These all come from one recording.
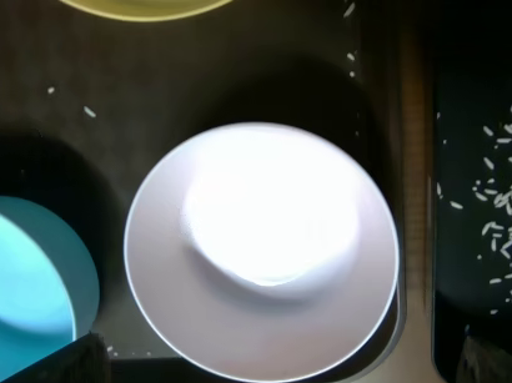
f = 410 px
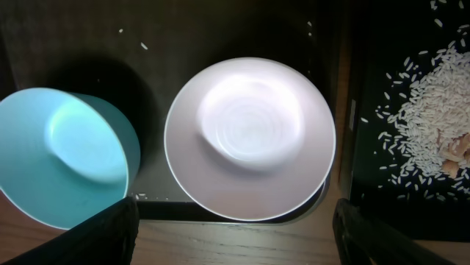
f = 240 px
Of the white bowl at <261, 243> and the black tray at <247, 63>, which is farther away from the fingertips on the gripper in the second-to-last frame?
The black tray.
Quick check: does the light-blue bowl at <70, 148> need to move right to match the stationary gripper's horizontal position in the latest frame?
Yes.
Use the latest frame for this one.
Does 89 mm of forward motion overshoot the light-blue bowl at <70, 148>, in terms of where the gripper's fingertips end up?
No.
